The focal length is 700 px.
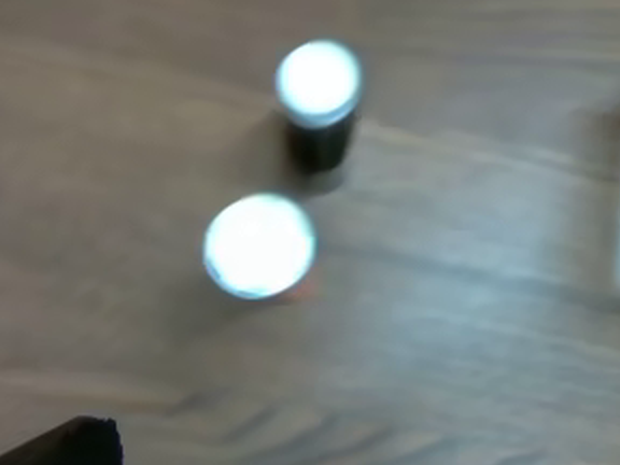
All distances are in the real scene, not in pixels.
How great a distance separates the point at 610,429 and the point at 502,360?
0.070 m

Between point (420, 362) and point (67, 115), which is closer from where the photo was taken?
point (420, 362)

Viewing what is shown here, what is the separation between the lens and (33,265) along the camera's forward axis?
0.386 m

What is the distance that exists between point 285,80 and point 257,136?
114 millimetres

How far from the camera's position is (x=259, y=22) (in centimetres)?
39.6

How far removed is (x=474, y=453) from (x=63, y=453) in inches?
12.07

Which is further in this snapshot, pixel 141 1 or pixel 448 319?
pixel 141 1

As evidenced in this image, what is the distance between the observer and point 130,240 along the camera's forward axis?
384 millimetres

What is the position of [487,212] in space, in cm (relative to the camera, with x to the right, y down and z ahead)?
(9.8, -1.1, 37.6)

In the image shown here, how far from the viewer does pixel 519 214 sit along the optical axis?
37.5cm

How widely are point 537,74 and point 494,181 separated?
0.069 m

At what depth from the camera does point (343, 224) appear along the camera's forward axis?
0.379 metres

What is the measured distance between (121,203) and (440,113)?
0.574ft

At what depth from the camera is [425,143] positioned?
38.2 cm

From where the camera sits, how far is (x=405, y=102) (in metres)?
0.386

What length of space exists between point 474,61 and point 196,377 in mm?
227

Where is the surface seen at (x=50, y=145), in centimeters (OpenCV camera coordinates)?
(-13.1, -4.6, 39.3)

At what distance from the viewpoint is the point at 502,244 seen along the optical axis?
1.224ft

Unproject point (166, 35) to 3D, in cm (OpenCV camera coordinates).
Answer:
(-7.5, -10.7, 39.8)

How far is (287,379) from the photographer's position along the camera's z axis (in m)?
0.371
